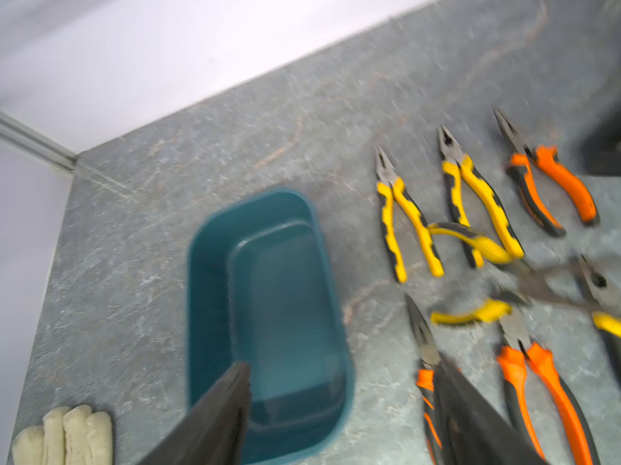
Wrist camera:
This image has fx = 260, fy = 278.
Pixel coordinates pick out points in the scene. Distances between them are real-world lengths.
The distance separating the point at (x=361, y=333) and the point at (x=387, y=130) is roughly 10.4 in.
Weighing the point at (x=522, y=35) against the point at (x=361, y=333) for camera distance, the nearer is the point at (x=361, y=333).
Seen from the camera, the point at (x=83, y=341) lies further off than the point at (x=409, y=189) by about 3.9 in.
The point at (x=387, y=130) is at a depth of 14.6 in.
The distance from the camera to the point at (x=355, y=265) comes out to 12.6 in.
